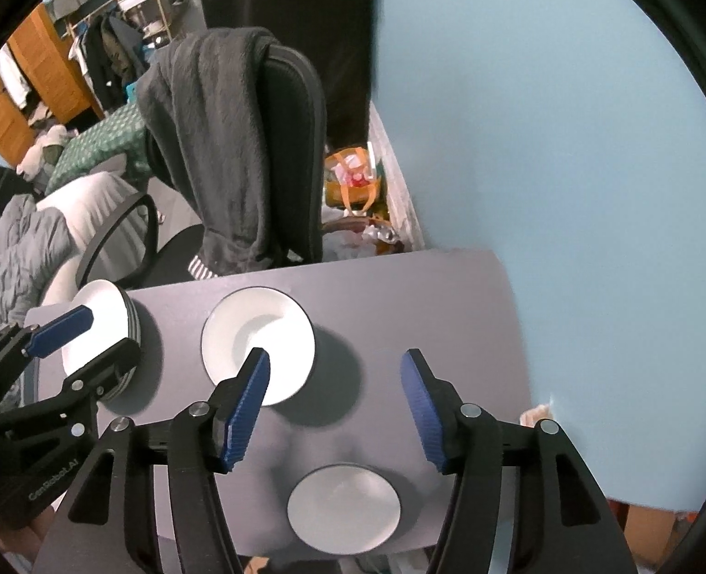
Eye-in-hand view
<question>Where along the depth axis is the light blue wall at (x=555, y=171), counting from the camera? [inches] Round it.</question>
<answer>8 in</answer>
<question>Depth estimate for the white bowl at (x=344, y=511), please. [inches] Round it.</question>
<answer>8 in</answer>
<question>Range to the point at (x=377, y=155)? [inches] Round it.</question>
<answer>34 in</answer>
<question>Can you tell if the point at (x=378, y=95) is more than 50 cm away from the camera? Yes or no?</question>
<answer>yes</answer>
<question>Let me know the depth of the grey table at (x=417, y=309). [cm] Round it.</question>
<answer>32 cm</answer>
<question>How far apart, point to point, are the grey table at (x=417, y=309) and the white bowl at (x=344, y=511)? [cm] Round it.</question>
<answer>23 cm</answer>
